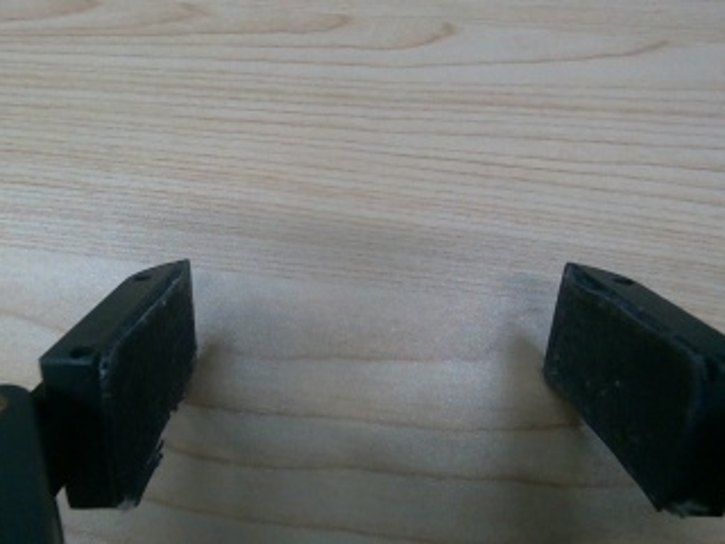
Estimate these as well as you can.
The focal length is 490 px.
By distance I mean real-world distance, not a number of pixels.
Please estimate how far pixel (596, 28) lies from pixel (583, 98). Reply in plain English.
Close to 0.033 m.

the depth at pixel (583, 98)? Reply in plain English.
That's 0.146 m.

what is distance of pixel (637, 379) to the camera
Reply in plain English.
I'd estimate 0.071 m.

